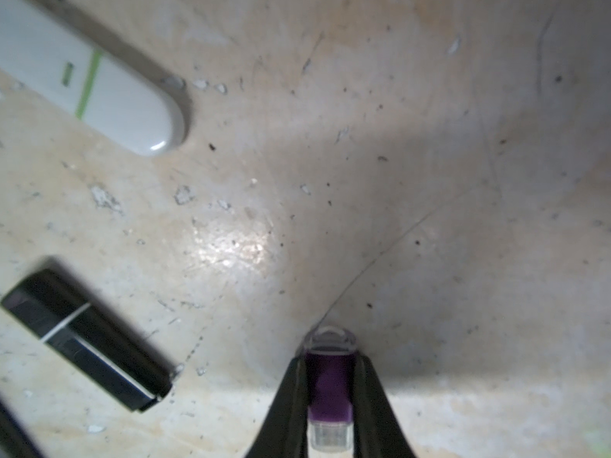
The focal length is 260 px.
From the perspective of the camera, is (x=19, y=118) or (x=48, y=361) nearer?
(x=19, y=118)

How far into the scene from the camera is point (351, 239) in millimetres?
74

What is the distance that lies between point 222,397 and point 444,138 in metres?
0.110

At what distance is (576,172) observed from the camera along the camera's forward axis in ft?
0.208

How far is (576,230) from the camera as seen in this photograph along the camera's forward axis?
69 millimetres

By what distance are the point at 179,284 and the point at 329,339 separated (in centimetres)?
5.0

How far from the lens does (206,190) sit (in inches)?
2.86

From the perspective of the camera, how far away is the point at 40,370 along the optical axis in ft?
0.330

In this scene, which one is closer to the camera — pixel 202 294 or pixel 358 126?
pixel 358 126

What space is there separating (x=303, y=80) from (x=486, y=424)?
12.9cm

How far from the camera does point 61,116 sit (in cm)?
6.8

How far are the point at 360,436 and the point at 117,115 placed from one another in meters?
0.092

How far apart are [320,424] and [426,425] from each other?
5.0cm

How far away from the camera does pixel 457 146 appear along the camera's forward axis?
6.4cm

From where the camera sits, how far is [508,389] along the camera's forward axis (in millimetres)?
90

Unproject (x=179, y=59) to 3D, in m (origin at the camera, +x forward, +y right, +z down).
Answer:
(0.062, -0.029, -0.037)

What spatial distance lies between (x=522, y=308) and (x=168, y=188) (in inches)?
4.38

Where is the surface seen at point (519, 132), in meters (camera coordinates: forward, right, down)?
(0.061, 0.054, -0.022)

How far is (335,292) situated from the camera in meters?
0.081

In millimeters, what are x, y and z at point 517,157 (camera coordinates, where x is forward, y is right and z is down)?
(63, 55, -17)

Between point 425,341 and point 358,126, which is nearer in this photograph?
point 358,126
